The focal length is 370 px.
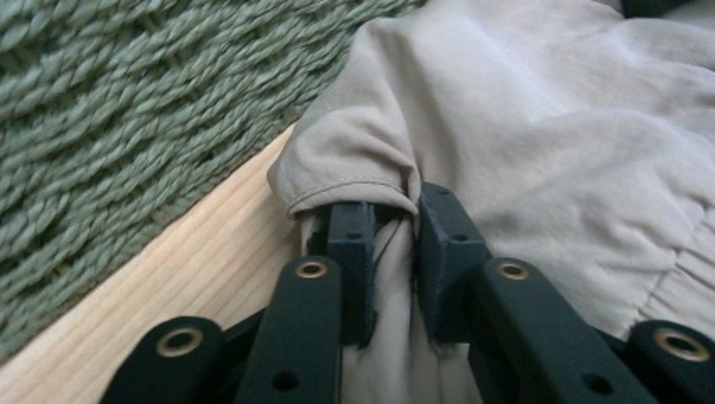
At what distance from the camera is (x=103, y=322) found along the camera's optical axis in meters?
0.102

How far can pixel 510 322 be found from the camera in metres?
0.060

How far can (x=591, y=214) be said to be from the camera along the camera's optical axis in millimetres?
99

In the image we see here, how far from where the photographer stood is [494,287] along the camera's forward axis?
0.222ft

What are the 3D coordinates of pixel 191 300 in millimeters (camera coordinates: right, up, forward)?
(-48, -28, 105)

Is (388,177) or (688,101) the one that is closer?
(388,177)

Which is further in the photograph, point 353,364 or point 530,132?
point 530,132

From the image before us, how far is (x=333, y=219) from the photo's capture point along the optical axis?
0.089 metres

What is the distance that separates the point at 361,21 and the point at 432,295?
0.103m

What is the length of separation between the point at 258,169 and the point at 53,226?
0.059m

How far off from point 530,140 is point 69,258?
13.5 centimetres

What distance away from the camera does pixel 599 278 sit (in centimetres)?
9.3

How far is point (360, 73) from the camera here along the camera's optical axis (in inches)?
4.94

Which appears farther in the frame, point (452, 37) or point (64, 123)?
point (452, 37)

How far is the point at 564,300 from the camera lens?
2.53 inches

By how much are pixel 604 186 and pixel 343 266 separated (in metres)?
0.078

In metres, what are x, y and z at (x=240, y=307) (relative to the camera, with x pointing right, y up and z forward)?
(-0.033, -0.030, 0.104)

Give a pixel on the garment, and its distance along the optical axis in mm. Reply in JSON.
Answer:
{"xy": [547, 127], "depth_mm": 117}
